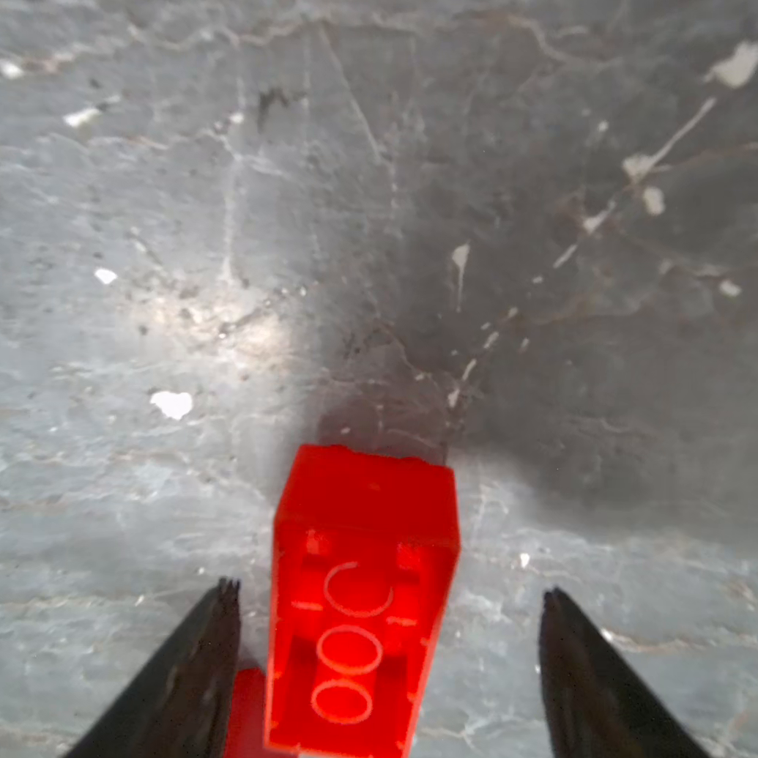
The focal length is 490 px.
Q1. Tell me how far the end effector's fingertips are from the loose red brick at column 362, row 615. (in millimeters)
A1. 8 millimeters.

